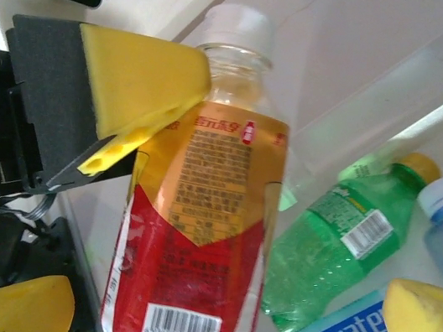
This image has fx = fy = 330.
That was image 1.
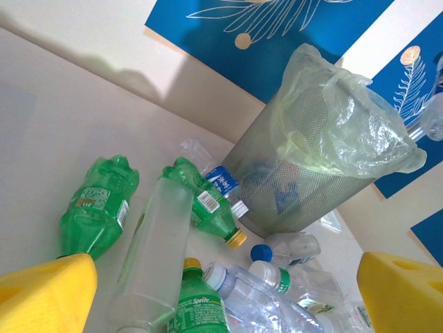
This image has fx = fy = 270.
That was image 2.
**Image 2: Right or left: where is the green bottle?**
left

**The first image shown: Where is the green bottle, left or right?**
right

